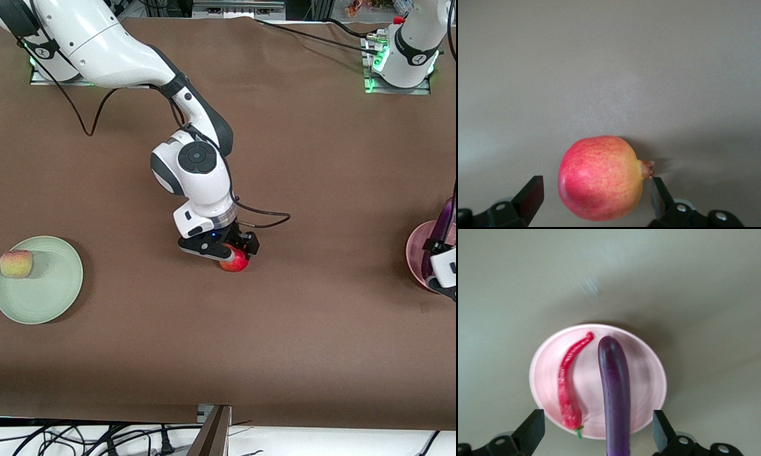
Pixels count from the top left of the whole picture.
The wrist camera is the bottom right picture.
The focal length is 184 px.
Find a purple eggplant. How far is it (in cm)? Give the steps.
Location: (615, 390)
Endpoints: (603, 397), (629, 395)
Size in the image = sqrt((629 - 603)**2 + (397 - 395)**2) = 26 px
Real size ~ 3.7 cm
Depth = focal length * real size / size in the image = 184 * 3.7 / 26 = 26.2 cm
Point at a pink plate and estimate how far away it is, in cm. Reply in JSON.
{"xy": [647, 380], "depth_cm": 27.1}
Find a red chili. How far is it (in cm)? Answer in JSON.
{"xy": [567, 380], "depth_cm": 27.4}
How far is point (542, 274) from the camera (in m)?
0.237
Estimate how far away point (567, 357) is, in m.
0.263
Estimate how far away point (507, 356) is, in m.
0.288
